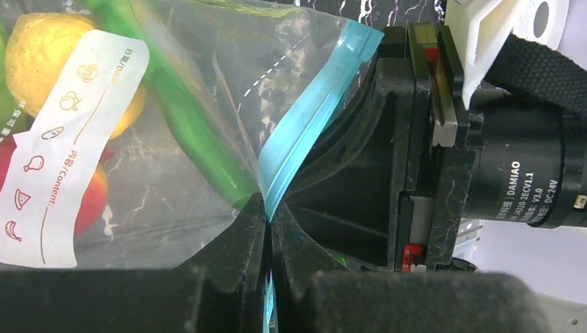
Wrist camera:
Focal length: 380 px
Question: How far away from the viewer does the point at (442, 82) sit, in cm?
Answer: 13.5 cm

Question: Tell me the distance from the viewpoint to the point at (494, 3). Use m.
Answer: 0.115 m

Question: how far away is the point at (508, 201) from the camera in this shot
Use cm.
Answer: 15.1 cm

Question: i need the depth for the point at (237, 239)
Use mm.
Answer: 96 mm

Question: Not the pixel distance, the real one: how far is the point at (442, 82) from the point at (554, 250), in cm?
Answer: 78.1 cm

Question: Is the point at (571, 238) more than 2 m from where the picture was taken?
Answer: no

